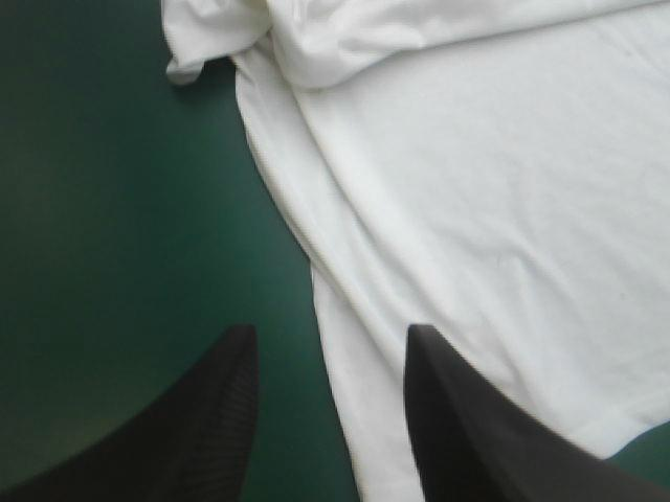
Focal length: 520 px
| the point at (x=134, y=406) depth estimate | 34 cm |
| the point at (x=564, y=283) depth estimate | 37 cm |
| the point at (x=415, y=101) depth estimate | 42 cm |
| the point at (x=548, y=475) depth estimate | 6 cm |
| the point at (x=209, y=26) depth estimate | 43 cm |
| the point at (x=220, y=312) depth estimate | 36 cm |
